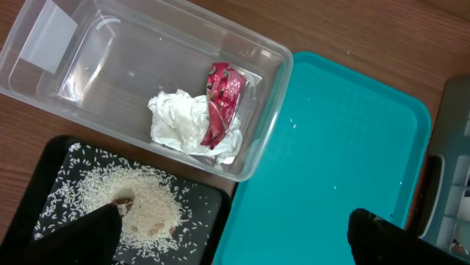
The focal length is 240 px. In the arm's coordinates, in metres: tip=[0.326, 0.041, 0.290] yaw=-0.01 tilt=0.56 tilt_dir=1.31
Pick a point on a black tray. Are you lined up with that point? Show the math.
Black tray: at (56, 157)
Spot straight below the gripper: (208, 174)
Offset right in the image ≈ -0.222 m
Offset up in the image ≈ 0.015 m
Image right, in the arm's axes = (cos(yaw), sin(yaw)) = (cos(-0.01), sin(-0.01)) = (1.000, -0.010)
Image up, in the arm's axes = (-sin(yaw), cos(yaw)) = (0.010, 1.000)
Move = offset right * image right + offset up * image up = -0.222 * (1.000, -0.010) + 0.015 * (0.010, 1.000) = (-0.222, 0.017) m
Target = tip + move = (0.326, 0.041) + (-0.222, 0.017) = (0.104, 0.058) m
Distance to move = sqrt((-0.222)^2 + 0.017^2) = 0.223 m
Lined up (within 0.02 m)? 0.223 >= 0.02, so no
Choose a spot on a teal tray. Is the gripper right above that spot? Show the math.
Teal tray: at (340, 165)
Spot straight below the gripper: (208, 174)
Offset right in the image ≈ 0.234 m
Offset up in the image ≈ 0.006 m
Image right, in the arm's axes = (cos(yaw), sin(yaw)) = (cos(-0.01), sin(-0.01)) = (1.000, -0.010)
Image up, in the arm's axes = (-sin(yaw), cos(yaw)) = (0.010, 1.000)
Move = offset right * image right + offset up * image up = 0.234 * (1.000, -0.010) + 0.006 * (0.010, 1.000) = (0.234, 0.004) m
Target = tip + move = (0.326, 0.041) + (0.234, 0.004) = (0.560, 0.045) m
Distance to move = sqrt(0.234^2 + 0.004^2) = 0.234 m
Lined up (within 0.02 m)? 0.234 >= 0.02, so no
